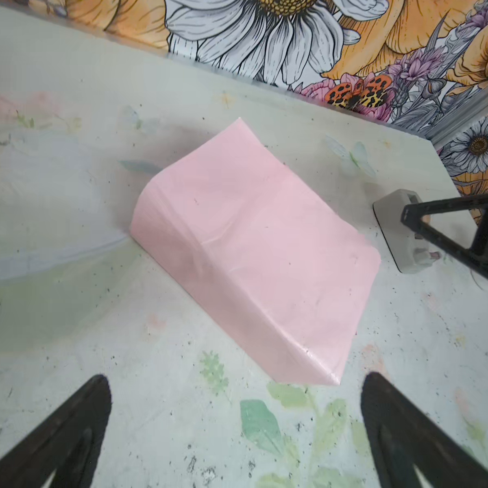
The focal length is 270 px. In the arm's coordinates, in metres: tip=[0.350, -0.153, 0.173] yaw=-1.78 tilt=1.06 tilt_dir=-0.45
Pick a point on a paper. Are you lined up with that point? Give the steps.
Paper: at (254, 249)
Going straight down, the gripper lands at: (156, 405)
Gap right in the picture ~ 0.050 m
Gap up in the picture ~ 0.101 m
Picture right, in the arm's axes = (cos(yaw), sin(yaw)) = (cos(-1.78), sin(-1.78)) = (-0.208, -0.978)
Picture up, in the arm's axes = (-sin(yaw), cos(yaw)) = (0.978, -0.208)
Move = gap right * picture right + gap up * picture up = 0.050 * (-0.208, -0.978) + 0.101 * (0.978, -0.208) = (0.088, -0.070) m
Target = tip + move = (0.350, -0.153) + (0.088, -0.070) = (0.438, -0.223) m
Length of the move = sqrt(0.088**2 + (-0.070)**2) = 0.112 m
Lined up (within 0.02 m)? 0.112 >= 0.02, so no
